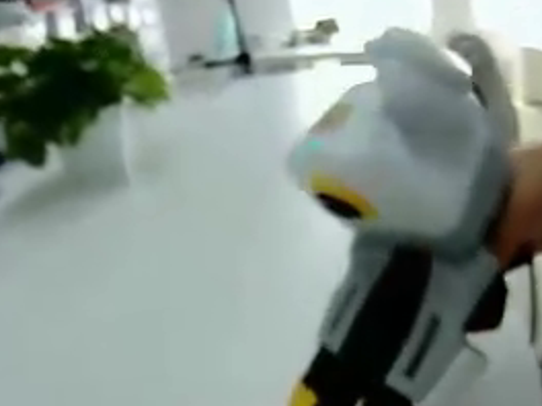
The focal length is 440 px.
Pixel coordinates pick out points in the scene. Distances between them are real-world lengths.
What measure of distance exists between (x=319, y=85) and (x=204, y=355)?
127.1cm

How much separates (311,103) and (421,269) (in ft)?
3.257

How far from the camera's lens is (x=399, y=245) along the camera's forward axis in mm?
193

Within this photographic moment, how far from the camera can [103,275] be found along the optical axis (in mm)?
423

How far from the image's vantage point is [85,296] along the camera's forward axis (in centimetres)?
39.1

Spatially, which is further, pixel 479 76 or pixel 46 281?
pixel 479 76

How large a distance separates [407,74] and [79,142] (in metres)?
0.681

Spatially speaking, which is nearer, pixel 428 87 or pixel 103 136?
pixel 428 87

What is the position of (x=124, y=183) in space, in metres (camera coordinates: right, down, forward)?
(-0.245, -0.038, 0.712)

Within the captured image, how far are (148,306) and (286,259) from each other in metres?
0.134

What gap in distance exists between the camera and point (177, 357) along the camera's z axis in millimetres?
293

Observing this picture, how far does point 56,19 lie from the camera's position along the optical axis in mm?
2998

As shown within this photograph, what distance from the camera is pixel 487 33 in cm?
425.8

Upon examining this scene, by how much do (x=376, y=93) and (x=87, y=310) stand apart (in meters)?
0.328

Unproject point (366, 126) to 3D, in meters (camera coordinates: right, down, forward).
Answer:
(0.033, -0.027, 0.148)

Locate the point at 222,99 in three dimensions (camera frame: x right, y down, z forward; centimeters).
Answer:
(-15.0, -34.2, 140.0)

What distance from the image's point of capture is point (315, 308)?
0.330m

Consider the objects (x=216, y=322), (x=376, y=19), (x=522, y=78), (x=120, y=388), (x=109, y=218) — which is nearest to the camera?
(x=120, y=388)

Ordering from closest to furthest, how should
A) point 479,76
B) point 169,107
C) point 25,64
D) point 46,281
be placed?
1. point 46,281
2. point 25,64
3. point 479,76
4. point 169,107

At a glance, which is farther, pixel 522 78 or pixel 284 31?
pixel 284 31

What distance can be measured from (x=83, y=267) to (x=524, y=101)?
495.6 cm

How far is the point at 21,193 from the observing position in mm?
795

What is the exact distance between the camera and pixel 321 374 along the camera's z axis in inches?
7.87
